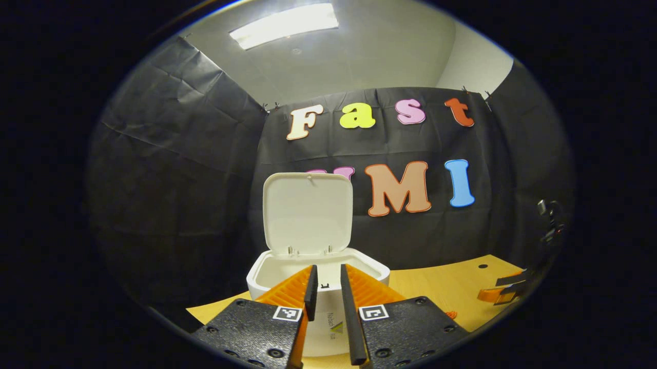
From where the camera sits, does the spot at pixel (290, 115) lie nearer than the spot at pixel (440, 284)? Answer in JSON.
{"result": false}
From where the camera sits, does the spot at pixel (288, 293) lie nearer than the spot at pixel (391, 223)? Answer in JSON.
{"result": true}
From where the camera sits, does the spot at pixel (350, 281) lie nearer than the spot at pixel (231, 172)? Answer in JSON.
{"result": true}
Calculate the distance from the spot at pixel (398, 181) to the spot at pixel (391, 223). Answer in centimetres. Answer in JSON.
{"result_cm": 24.0}
Is the spot at pixel (398, 181) at less than 40 cm from the camera? Answer in JSON.
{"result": false}
